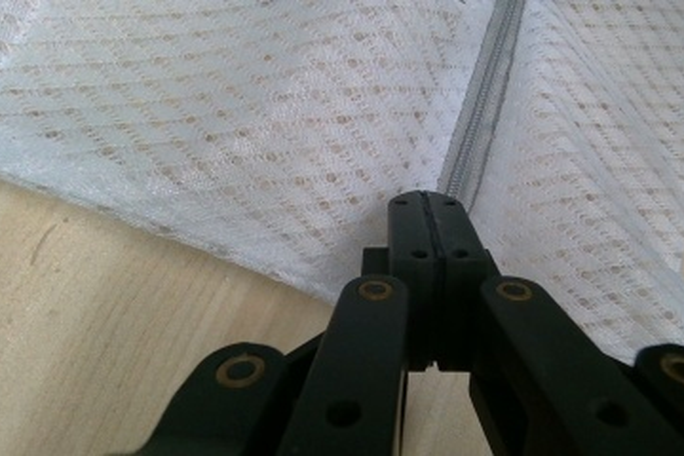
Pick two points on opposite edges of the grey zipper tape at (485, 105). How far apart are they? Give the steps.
Physical size ≈ 1.0 cm
Edge pixels: (467, 96), (500, 106)
Size in pixels = √((500 − 467)² + (106 − 96)²) = 34 px
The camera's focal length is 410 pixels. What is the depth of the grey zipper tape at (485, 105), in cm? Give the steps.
Depth = focal length × physical size ÷ size in pixels = 410 × 1.0 ÷ 34 = 12.1 cm
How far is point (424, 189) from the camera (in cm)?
11.3
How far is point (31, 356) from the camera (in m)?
0.090
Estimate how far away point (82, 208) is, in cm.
9.5
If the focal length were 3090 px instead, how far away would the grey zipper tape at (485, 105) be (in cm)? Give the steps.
Depth = focal length × physical size ÷ size in pixels = 3090 × 1.0 ÷ 34 = 90.9 cm
